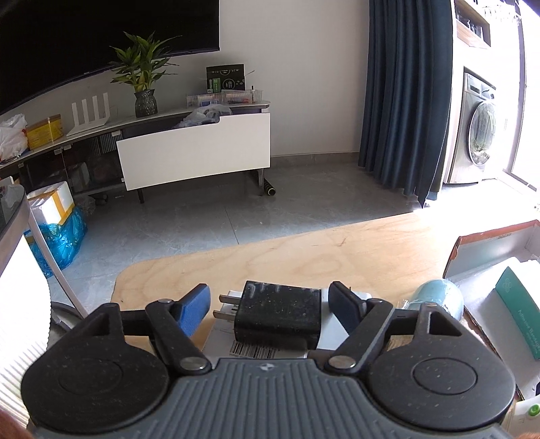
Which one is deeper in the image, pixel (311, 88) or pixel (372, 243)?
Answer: pixel (311, 88)
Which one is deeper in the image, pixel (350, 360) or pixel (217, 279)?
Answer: pixel (217, 279)
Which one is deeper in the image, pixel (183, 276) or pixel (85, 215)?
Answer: pixel (85, 215)
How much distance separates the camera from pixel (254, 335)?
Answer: 115 mm
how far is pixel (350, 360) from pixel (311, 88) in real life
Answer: 1513 mm
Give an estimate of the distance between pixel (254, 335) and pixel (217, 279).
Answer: 102 mm
